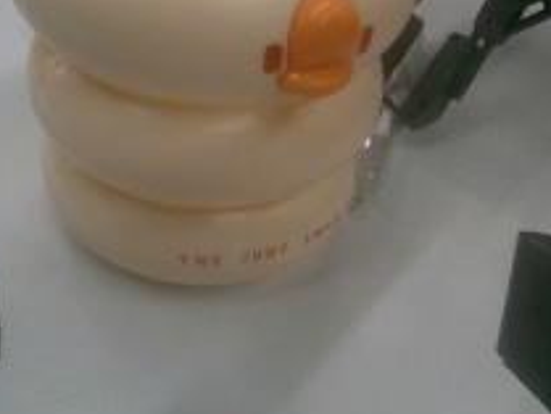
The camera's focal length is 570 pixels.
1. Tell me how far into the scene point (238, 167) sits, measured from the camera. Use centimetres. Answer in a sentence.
From the lens, point (238, 167) is about 13.9 cm away.
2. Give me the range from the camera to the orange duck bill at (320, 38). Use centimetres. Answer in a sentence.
Looking through the camera, the orange duck bill at (320, 38) is about 11.8 cm away.
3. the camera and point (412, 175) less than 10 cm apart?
No
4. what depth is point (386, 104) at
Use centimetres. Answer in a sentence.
Measured from the camera, point (386, 104) is 25.8 cm away.
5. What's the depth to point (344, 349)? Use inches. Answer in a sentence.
From where the picture was taken, point (344, 349) is about 6.8 in away.
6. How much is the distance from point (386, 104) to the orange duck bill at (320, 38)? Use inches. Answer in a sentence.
As the crow flies, point (386, 104) to the orange duck bill at (320, 38) is 5.8 in.
